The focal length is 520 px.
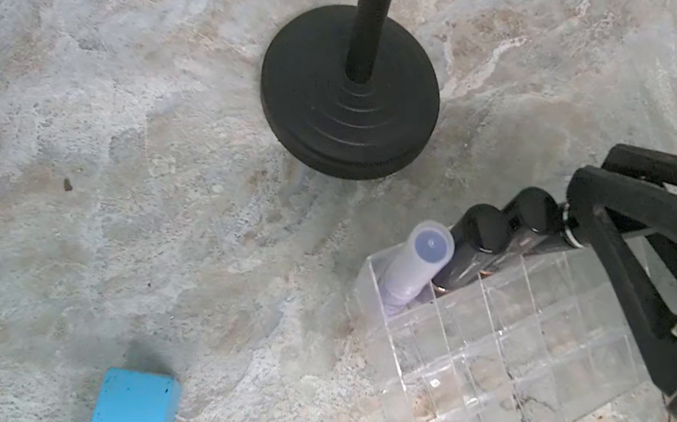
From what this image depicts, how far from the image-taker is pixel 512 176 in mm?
328

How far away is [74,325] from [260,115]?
0.463 ft

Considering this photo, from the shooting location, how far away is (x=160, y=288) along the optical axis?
272 millimetres

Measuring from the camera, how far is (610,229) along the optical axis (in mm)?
192

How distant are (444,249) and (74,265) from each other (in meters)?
0.184

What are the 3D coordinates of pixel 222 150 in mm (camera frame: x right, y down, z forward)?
(-65, -33, 303)

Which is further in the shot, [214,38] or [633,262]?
[214,38]

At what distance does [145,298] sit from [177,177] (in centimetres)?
6.3

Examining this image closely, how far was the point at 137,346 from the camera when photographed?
10.28 inches

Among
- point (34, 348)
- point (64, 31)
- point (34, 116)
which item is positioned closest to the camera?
point (34, 348)

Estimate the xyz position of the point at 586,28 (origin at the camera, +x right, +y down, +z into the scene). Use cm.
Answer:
(19.6, -13.4, 38.6)

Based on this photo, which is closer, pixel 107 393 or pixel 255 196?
pixel 107 393

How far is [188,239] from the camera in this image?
28.3 centimetres

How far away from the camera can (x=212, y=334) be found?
0.878 feet

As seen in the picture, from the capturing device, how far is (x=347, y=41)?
1.040 ft

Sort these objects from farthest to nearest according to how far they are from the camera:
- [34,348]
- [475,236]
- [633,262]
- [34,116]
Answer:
[34,116]
[34,348]
[475,236]
[633,262]

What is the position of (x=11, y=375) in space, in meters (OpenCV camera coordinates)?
(-0.145, 0.069, 0.250)

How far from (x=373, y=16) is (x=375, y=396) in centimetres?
18.2

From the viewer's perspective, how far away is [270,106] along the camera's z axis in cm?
30.6

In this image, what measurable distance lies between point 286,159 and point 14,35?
16.4cm

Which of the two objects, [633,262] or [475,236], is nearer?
[633,262]

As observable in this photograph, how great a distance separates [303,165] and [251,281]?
7.1 centimetres

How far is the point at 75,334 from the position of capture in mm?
259
